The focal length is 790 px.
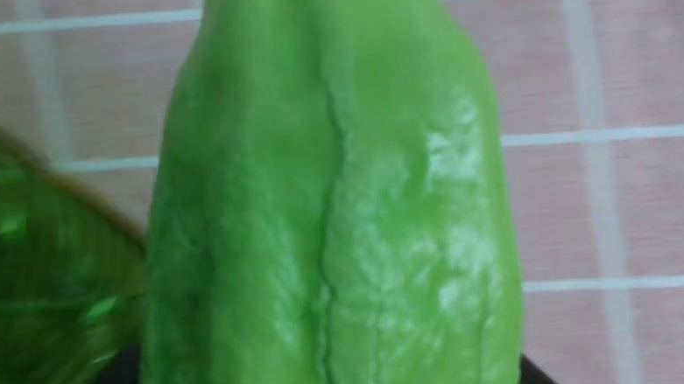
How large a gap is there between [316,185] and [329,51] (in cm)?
1.4

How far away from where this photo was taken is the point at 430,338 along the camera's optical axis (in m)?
0.08

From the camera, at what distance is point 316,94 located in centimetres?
8.2

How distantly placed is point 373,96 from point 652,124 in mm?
152

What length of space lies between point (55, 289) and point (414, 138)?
0.15m

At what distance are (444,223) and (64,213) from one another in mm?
146

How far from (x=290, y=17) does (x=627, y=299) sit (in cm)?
16.4

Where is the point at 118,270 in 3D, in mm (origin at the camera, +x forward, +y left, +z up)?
(205, 59, -21)

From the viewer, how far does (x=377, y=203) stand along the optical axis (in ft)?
0.26

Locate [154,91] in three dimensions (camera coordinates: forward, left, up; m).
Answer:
(0.206, 0.049, 0.026)

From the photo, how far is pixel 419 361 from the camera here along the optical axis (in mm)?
82

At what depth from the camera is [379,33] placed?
85 millimetres

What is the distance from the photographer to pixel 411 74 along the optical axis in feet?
0.28

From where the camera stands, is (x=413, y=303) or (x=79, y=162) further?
(x=79, y=162)

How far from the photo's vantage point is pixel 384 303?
8.0cm

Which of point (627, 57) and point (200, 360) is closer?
point (200, 360)

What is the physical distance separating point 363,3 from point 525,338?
0.500ft

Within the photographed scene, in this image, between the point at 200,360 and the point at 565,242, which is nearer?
the point at 200,360

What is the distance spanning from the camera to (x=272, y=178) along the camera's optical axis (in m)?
0.08

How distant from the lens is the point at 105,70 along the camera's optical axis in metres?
0.20

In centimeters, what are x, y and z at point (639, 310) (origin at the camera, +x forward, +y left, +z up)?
(21.8, -7.9, -3.2)
